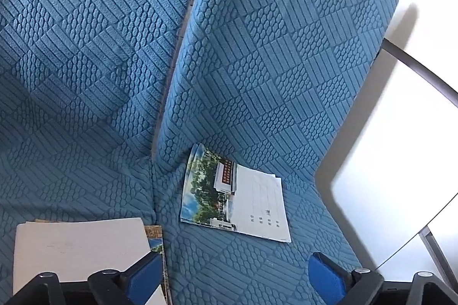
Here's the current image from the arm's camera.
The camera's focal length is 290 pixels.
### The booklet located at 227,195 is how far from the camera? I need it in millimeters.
520 mm

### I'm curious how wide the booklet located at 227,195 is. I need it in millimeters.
196 mm

